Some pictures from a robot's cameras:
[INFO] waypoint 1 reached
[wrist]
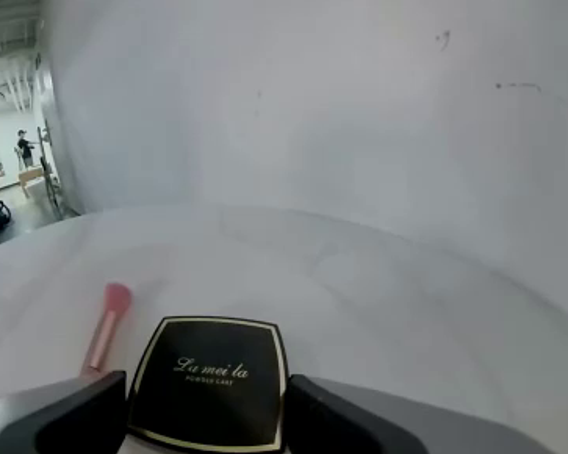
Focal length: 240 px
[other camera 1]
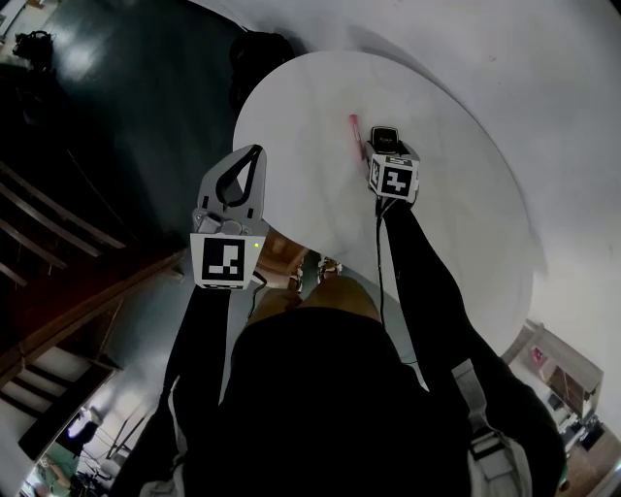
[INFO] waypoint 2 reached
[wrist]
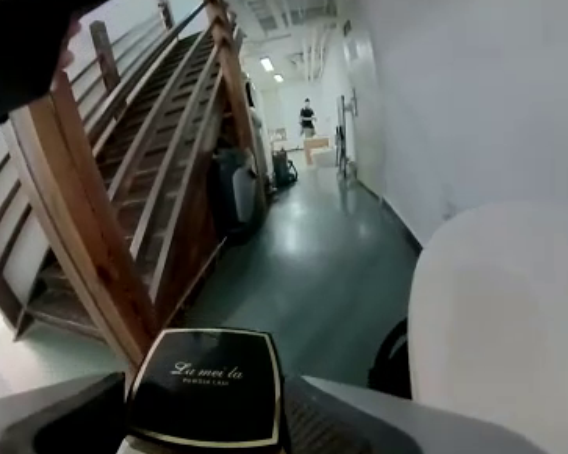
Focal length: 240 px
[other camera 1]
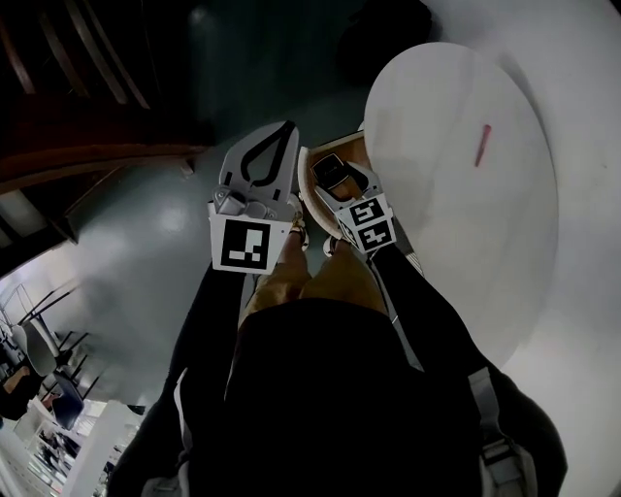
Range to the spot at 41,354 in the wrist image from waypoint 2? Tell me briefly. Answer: It's about 77.7 cm away.
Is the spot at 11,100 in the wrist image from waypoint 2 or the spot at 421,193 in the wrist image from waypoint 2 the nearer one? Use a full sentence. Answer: The spot at 11,100 in the wrist image from waypoint 2 is closest.
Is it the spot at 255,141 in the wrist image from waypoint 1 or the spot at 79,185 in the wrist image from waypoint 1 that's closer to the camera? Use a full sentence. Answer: The spot at 255,141 in the wrist image from waypoint 1 is closest.
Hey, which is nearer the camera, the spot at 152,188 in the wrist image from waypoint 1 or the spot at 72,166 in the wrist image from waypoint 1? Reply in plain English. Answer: The spot at 152,188 in the wrist image from waypoint 1, by the look of it.
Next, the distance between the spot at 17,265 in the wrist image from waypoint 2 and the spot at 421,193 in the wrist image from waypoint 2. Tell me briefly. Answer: Around 286.2 cm.
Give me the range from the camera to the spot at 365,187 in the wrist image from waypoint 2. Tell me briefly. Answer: I'd say 312.6 cm.
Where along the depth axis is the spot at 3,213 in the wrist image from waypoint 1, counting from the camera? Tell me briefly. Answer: Looks like 177.5 cm.
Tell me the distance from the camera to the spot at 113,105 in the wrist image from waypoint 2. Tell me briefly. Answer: Estimated at 63.9 cm.
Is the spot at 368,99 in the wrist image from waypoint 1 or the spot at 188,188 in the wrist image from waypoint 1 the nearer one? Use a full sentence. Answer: I'd say the spot at 368,99 in the wrist image from waypoint 1.
